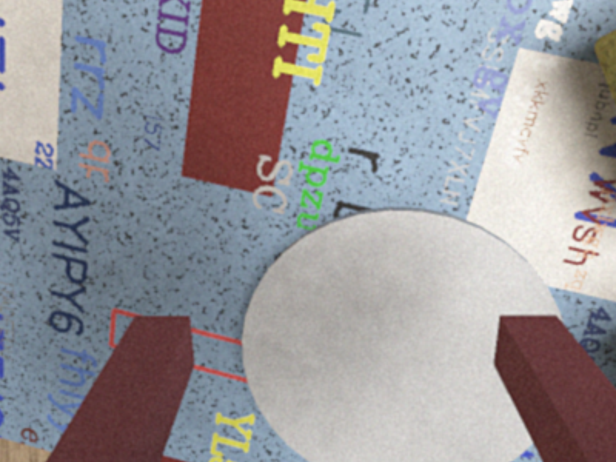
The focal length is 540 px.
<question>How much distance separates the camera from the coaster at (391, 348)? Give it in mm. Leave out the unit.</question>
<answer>176</answer>
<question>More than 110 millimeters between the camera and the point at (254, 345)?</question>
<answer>Yes</answer>
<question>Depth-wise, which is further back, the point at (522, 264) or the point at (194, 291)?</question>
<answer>point at (194, 291)</answer>
